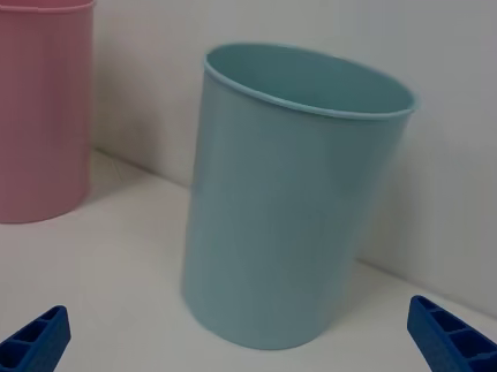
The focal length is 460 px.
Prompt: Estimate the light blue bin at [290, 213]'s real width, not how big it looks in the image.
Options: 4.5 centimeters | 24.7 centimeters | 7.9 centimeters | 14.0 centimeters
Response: 14.0 centimeters

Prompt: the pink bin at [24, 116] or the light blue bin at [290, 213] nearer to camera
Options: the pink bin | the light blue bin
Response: the light blue bin

